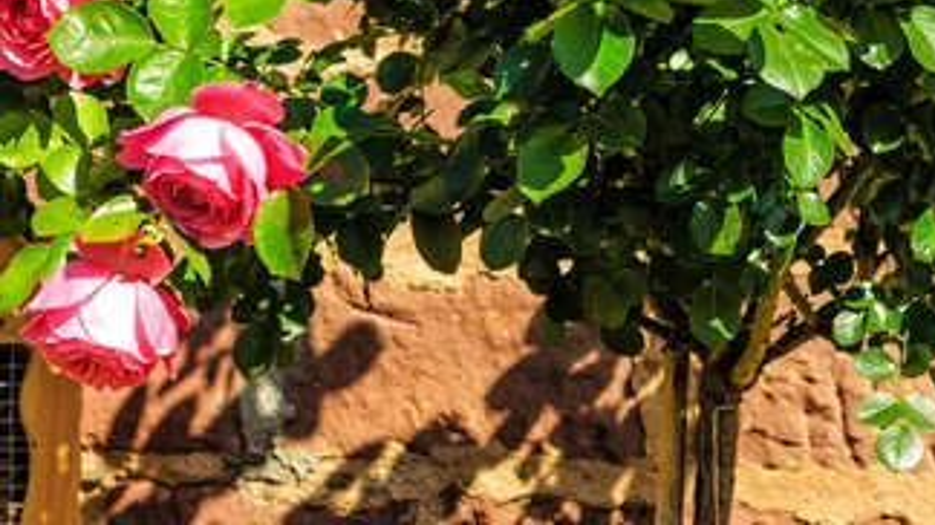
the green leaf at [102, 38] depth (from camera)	5 ft
